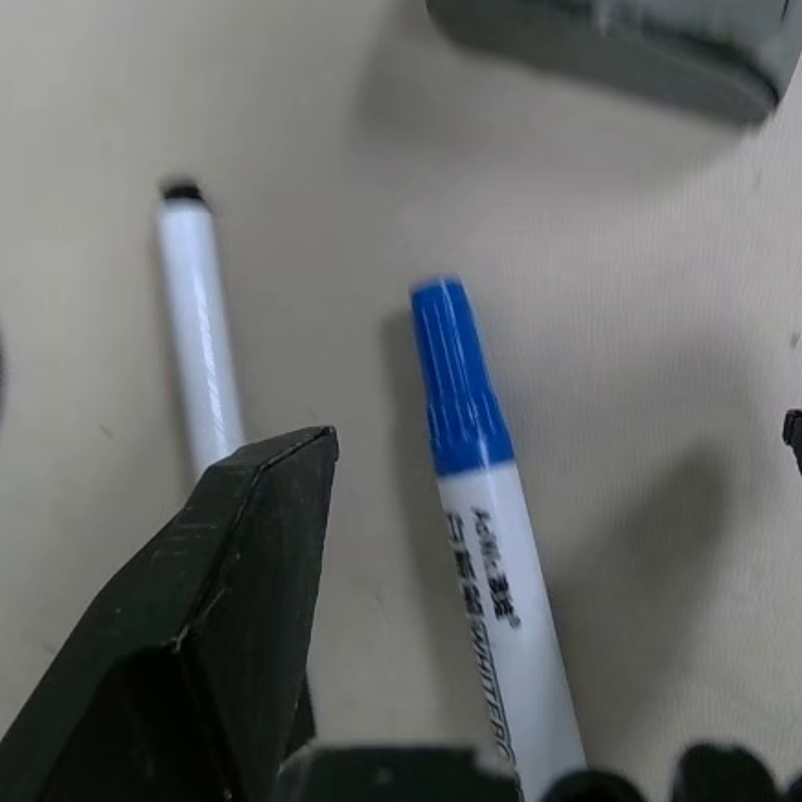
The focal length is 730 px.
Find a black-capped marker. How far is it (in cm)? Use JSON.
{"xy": [203, 322], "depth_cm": 14.1}
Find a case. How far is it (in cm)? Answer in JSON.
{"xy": [635, 2], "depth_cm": 10.4}
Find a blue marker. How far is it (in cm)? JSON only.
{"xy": [473, 525], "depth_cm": 12.1}
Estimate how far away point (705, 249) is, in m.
0.128
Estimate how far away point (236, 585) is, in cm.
6.6
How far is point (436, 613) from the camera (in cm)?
13.4
